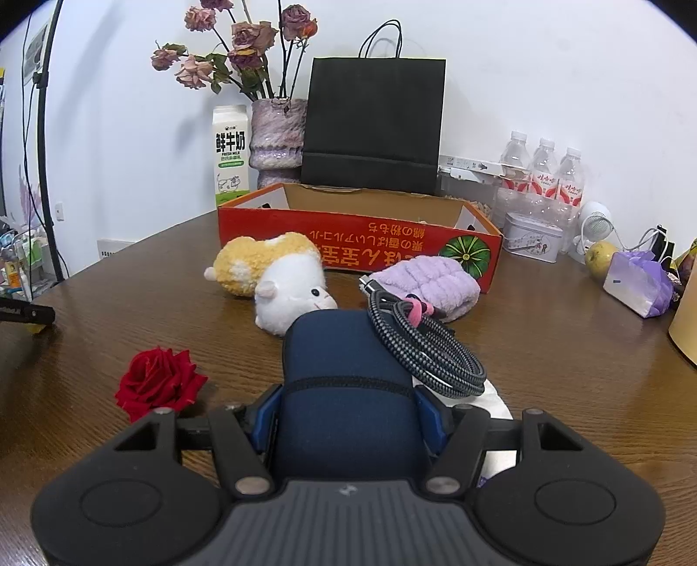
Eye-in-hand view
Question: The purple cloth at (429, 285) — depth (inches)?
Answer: 10.2 in.

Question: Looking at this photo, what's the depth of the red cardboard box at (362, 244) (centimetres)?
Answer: 34.2 cm.

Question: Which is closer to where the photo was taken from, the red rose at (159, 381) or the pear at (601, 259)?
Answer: The red rose.

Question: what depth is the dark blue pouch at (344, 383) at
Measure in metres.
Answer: 0.126 m.

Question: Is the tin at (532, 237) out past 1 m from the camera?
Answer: No.

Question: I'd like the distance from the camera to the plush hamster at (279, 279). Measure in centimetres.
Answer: 24.0 cm.

